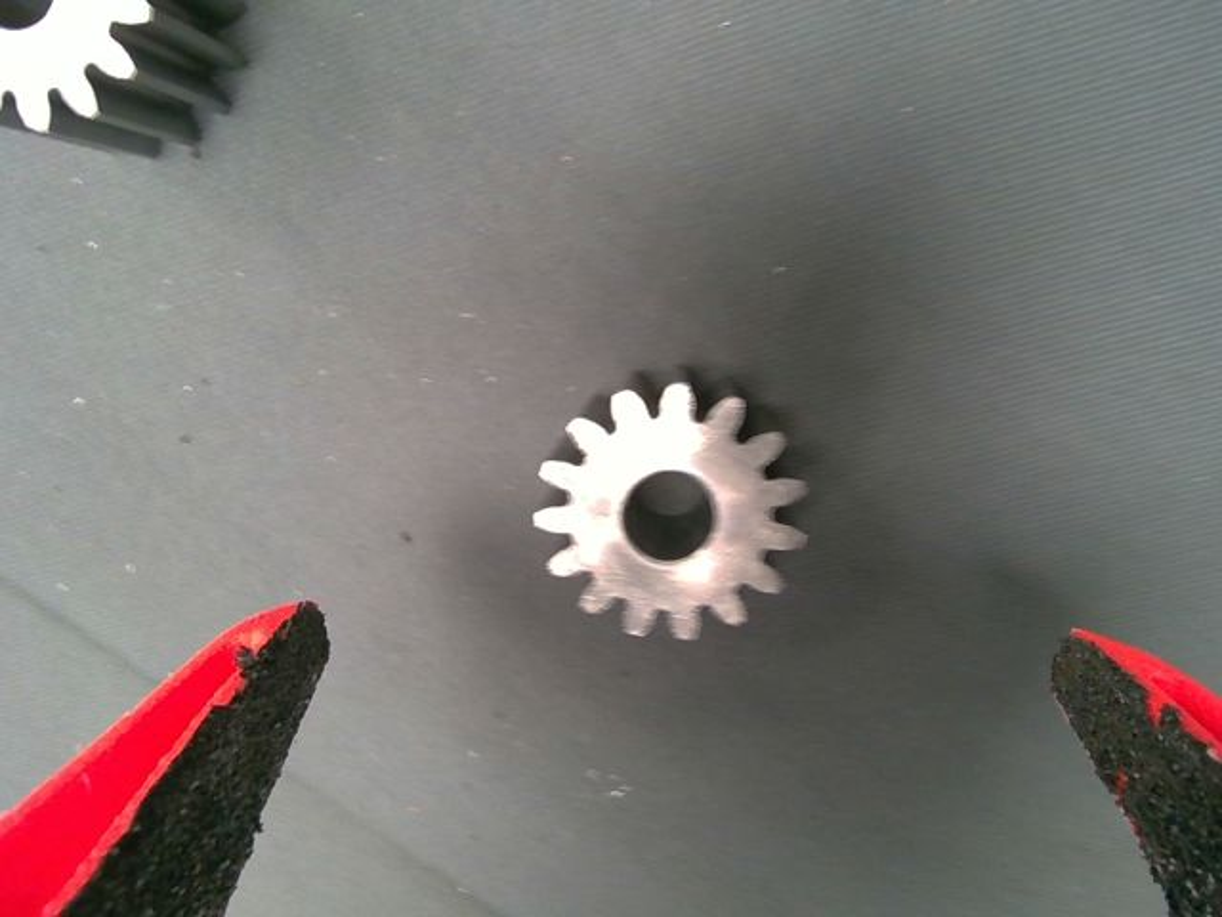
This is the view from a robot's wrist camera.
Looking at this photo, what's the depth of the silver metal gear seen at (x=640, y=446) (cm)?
About 11.3cm.

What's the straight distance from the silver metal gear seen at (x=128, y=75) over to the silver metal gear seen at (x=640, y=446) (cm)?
Best guess: 8.9cm.

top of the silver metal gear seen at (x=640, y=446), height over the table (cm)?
Its top is 2.3cm up.

